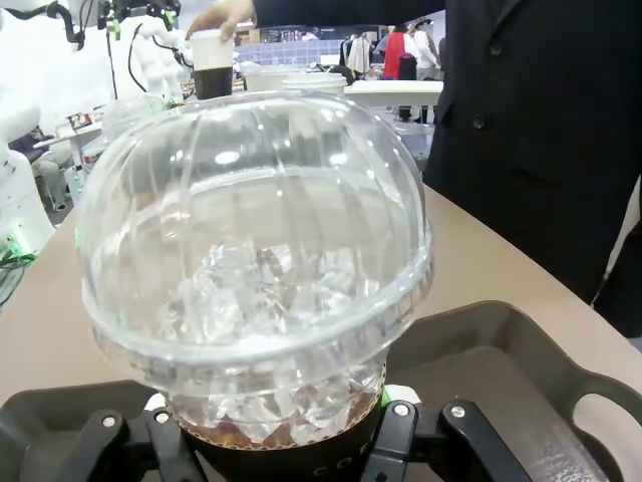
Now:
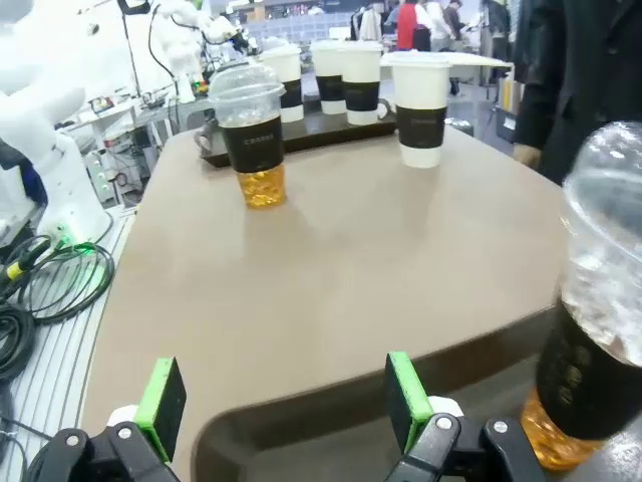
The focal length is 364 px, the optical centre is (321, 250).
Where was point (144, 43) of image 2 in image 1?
[125, 63]
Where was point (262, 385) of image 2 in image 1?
[72, 382]
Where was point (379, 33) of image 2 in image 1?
[367, 61]
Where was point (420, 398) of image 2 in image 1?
on the gripper
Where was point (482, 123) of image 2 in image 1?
hidden
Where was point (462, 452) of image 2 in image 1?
on the gripper
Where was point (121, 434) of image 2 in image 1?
on the gripper
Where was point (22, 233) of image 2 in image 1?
out of view
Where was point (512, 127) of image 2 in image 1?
hidden
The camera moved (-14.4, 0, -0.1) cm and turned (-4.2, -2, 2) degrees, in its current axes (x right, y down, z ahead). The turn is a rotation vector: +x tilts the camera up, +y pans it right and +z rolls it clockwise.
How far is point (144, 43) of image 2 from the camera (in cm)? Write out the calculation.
Match in image 1: (125, 63)
Lens distortion: too large to triangulate
Depth: about 203.7 cm
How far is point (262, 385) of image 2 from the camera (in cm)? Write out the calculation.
Match in image 1: (72, 382)
Lens distortion: too large to triangulate
Depth: about 24.2 cm
